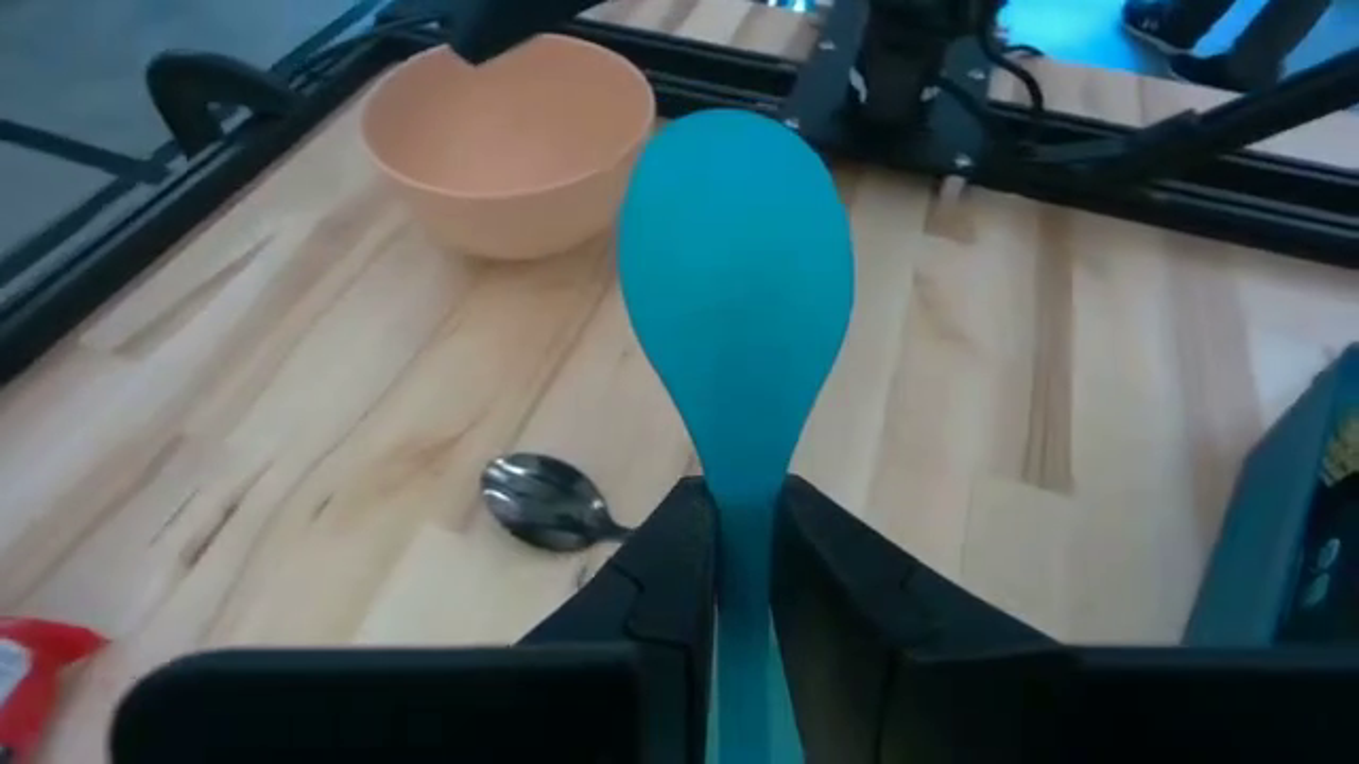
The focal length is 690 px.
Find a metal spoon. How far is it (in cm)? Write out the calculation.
Position in the image: (544, 499)
Opposite edges: (501, 457), (590, 546)
Size in pixels = √((590 - 501)² + (546 - 457)²) = 126 px
True size ≈ 5.2 cm
Distance = focal length × true size / size in pixels = 690 × 5.2 / 126 = 28.5 cm
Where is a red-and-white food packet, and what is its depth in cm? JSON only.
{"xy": [45, 646], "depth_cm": 23.6}
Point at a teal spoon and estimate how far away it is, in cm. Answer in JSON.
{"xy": [733, 226], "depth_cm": 10.4}
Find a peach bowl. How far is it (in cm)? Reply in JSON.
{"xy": [502, 139], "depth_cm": 41.3}
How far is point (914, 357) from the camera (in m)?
0.352
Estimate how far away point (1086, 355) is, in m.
0.356
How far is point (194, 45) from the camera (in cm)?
220.7
